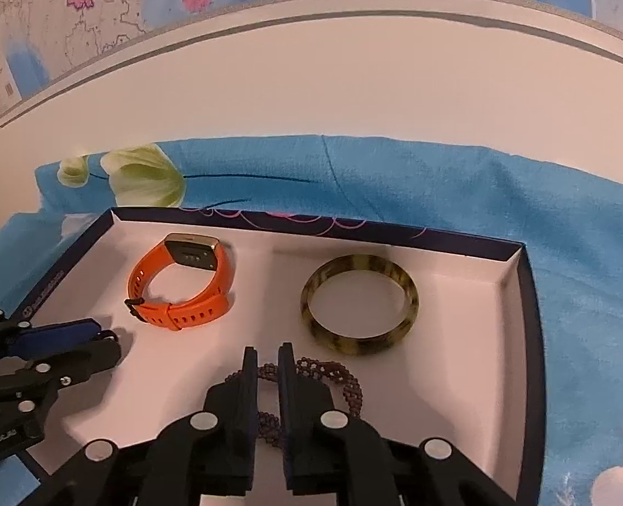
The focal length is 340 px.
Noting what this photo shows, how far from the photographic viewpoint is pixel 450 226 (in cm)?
22.2

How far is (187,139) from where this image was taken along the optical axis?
11.28 inches

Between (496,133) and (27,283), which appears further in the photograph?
(27,283)

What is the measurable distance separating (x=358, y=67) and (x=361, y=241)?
122mm

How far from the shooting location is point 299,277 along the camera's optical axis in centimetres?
19.3

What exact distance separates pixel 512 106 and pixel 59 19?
0.426 metres

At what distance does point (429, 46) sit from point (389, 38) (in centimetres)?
2.7

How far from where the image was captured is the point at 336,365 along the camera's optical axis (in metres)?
0.139

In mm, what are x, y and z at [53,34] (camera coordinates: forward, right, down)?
(232, -274, -257)

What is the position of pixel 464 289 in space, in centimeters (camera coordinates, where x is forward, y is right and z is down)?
(17.1, 8.5, 1.9)

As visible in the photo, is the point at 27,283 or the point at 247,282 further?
the point at 27,283

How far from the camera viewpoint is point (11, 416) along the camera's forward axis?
0.076 meters

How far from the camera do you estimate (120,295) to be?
0.199 metres

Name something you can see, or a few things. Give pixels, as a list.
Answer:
- dark red beaded bracelet (335,374)
- bangle (359,341)

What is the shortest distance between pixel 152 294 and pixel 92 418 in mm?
88

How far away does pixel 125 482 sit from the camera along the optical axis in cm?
5.3

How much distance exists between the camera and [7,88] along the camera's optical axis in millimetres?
304

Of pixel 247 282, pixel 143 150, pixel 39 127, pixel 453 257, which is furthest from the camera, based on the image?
pixel 39 127
